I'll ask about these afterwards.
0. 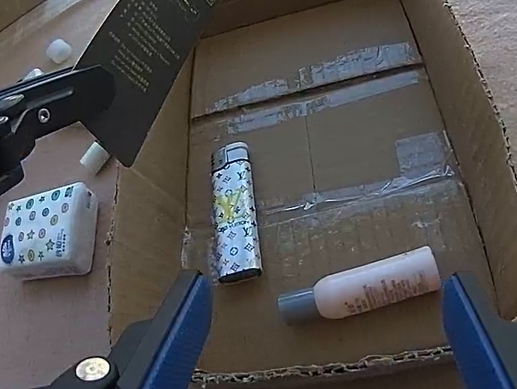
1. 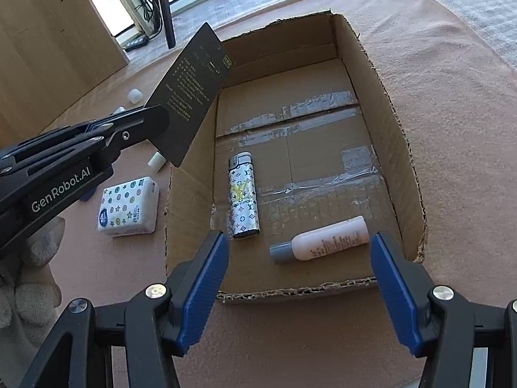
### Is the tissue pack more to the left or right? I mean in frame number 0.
Left.

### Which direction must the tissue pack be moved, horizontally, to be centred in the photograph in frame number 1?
Right.

